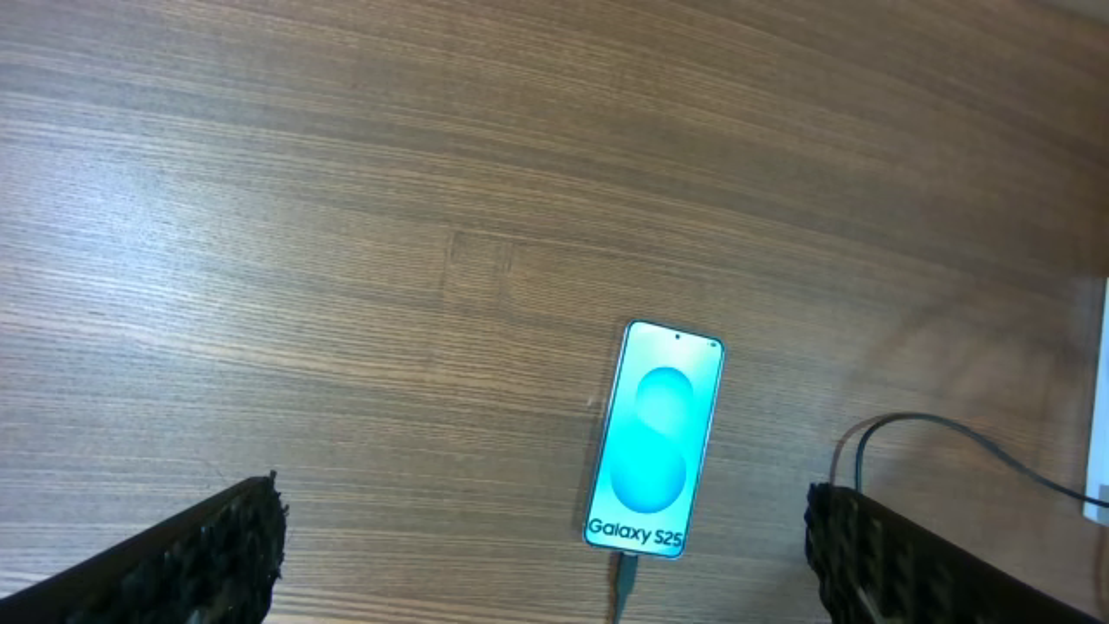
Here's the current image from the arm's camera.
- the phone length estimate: 0.145 m.
